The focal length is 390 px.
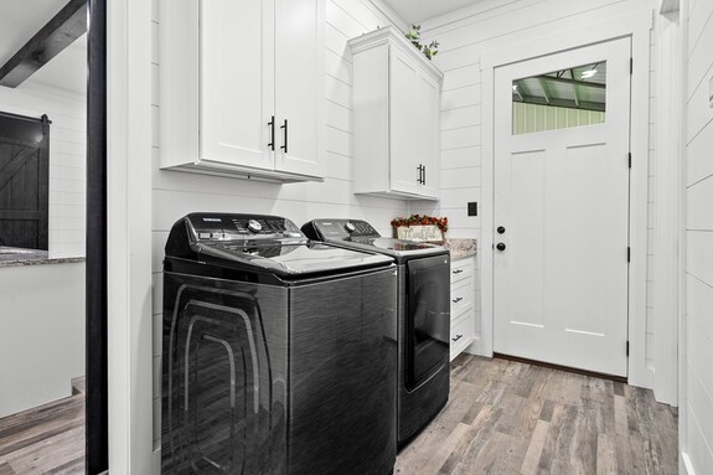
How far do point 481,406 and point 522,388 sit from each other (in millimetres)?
438

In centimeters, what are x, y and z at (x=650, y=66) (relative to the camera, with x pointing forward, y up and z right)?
(263, 114, 196)

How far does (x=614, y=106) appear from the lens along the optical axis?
2749 millimetres

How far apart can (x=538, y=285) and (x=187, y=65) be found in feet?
9.14

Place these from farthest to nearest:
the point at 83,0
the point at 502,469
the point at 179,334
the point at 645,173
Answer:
1. the point at 645,173
2. the point at 83,0
3. the point at 502,469
4. the point at 179,334

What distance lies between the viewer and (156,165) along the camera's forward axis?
1.58 meters

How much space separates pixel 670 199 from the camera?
2428 millimetres

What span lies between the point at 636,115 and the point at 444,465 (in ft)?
8.39

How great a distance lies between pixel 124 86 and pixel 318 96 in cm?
90

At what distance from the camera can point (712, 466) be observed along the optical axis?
1201 mm

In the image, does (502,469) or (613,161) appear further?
(613,161)

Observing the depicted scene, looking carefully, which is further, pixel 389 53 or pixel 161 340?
pixel 389 53

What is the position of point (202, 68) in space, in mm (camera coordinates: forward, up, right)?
(1433, 634, -580)

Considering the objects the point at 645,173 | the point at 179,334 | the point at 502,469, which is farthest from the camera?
the point at 645,173

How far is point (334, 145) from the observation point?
2.63m

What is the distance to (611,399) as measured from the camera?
2439 millimetres

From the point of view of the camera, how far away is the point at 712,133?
1.22 m

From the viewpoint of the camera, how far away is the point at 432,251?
82.9 inches

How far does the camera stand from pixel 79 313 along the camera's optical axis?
2.40 metres

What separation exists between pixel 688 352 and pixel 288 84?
6.73ft

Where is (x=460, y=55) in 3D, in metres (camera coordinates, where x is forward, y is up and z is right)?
(3.36, 1.58, 0.90)

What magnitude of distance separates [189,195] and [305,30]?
1.01 metres

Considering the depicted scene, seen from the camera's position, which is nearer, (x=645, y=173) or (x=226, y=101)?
(x=226, y=101)
